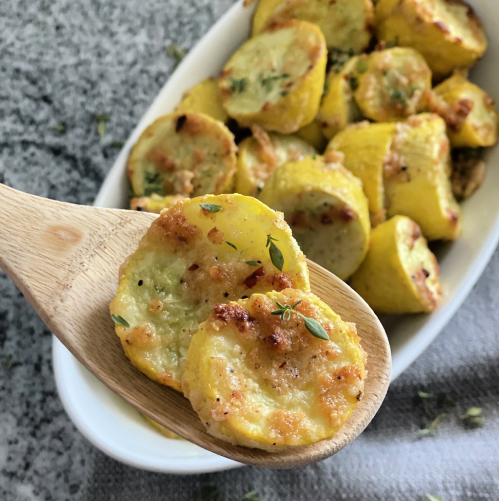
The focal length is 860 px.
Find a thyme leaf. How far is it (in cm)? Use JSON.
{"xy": [276, 256], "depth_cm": 21.6}
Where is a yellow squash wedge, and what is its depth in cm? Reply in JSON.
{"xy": [323, 211], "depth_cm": 27.7}
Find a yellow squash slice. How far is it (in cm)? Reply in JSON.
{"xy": [197, 275], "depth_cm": 22.6}
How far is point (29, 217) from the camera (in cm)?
24.7
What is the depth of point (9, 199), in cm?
24.8
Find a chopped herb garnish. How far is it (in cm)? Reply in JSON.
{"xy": [306, 320], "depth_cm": 20.7}
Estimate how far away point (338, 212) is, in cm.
27.5
